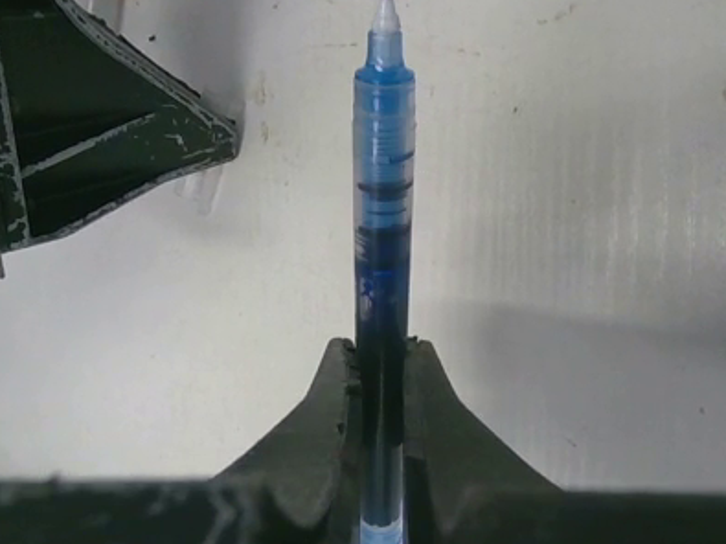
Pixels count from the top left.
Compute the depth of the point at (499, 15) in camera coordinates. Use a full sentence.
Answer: By my estimate, the point at (499, 15) is 176 millimetres from the camera.
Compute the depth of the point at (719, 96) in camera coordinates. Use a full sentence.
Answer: By my estimate, the point at (719, 96) is 143 millimetres from the camera.
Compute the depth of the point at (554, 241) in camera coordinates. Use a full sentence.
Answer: By my estimate, the point at (554, 241) is 171 millimetres from the camera.
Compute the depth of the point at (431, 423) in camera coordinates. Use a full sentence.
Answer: By my estimate, the point at (431, 423) is 98 millimetres from the camera.
